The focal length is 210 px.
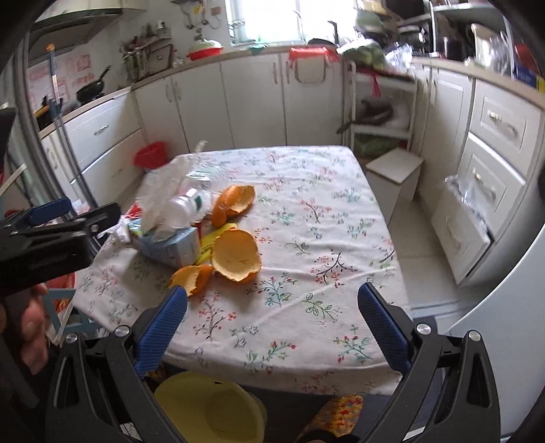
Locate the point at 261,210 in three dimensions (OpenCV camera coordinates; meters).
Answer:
(-0.018, -0.029, 0.343)

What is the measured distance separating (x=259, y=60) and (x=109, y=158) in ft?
3.72

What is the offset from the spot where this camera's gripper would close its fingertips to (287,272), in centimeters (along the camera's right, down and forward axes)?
(1.7, 1.6, 11.7)

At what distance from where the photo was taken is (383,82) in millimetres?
708

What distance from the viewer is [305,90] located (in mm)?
1035

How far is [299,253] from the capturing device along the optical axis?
0.878 ft

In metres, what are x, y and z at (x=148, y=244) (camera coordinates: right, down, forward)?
(-0.163, 0.022, 0.241)

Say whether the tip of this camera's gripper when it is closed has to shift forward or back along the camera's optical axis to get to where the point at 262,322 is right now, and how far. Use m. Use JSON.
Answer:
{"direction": "forward", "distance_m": 0.073}

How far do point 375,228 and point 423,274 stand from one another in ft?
1.98

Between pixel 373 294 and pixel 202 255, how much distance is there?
236mm

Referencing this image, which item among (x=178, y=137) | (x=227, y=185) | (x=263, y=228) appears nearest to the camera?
(x=263, y=228)

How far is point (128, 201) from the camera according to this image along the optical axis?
1239 mm

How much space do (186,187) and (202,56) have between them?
1369 mm

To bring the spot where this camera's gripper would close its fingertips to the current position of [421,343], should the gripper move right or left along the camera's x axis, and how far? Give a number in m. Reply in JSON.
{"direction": "right", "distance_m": 0.054}

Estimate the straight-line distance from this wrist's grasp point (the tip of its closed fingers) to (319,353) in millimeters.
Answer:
101

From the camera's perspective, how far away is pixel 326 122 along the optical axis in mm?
1159

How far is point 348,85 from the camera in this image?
3.134 feet

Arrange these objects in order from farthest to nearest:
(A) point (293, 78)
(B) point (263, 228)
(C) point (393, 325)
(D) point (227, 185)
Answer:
(A) point (293, 78)
(D) point (227, 185)
(B) point (263, 228)
(C) point (393, 325)

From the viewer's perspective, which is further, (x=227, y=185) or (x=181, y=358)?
(x=227, y=185)

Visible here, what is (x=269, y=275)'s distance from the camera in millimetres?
247

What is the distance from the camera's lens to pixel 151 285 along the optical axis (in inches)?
9.69

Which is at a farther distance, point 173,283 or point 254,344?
point 173,283

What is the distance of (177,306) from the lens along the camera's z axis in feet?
0.31

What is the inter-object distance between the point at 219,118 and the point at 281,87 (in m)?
0.47

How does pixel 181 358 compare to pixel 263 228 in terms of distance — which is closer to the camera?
pixel 181 358

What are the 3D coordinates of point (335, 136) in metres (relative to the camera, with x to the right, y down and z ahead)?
(0.405, -0.589, 1.212)

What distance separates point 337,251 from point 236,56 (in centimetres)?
127.8
